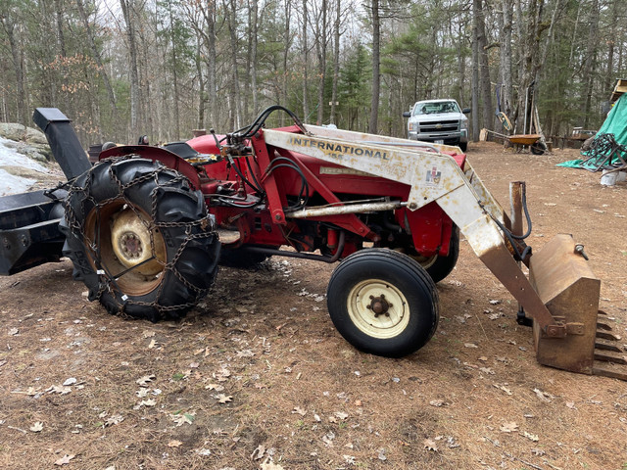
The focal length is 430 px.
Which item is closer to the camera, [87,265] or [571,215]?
[87,265]

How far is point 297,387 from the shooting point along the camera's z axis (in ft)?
9.30

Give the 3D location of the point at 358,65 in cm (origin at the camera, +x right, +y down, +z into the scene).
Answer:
(301, -1146, 2927)

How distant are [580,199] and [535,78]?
8539 millimetres

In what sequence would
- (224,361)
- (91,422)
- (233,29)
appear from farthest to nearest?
(233,29) > (224,361) > (91,422)

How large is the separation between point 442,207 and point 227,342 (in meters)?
1.93

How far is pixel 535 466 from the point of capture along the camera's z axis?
2.18m

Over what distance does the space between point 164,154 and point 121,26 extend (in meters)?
23.9

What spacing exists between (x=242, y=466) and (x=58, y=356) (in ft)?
5.92

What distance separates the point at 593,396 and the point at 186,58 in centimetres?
2915

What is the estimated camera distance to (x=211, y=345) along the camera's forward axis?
3.35 metres

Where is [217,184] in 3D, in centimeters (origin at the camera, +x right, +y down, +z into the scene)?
(-96, -51, 436)

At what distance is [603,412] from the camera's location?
2598 millimetres

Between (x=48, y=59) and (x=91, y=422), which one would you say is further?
(x=48, y=59)

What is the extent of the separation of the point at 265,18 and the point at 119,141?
1725cm

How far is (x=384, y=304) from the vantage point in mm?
3082

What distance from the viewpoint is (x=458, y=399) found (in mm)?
2727

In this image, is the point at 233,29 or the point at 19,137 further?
the point at 233,29

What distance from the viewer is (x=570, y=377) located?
292 cm

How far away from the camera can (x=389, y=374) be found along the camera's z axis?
2963mm

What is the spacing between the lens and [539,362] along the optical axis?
3062 millimetres

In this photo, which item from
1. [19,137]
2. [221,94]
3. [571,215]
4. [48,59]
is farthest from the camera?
[221,94]

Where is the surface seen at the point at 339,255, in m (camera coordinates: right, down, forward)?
(0.23, 0.18, 3.81)
